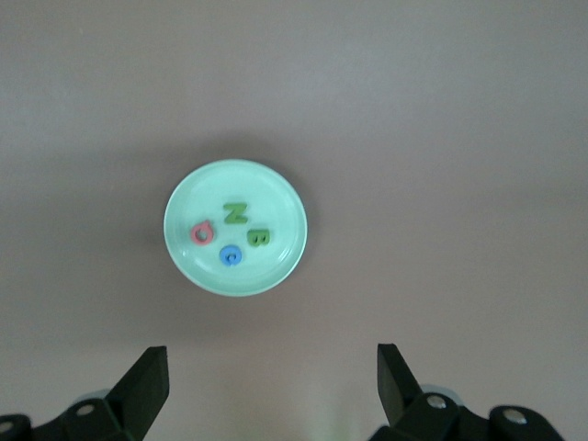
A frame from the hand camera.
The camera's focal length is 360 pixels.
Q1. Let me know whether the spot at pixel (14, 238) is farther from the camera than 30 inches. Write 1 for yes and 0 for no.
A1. 0

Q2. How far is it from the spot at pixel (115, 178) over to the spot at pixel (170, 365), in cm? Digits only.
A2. 31.3

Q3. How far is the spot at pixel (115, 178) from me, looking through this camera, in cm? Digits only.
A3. 49.1

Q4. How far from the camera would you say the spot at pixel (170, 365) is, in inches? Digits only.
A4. 22.9

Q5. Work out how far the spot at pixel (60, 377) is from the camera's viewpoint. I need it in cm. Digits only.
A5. 57.9

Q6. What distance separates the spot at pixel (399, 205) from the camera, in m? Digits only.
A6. 0.520

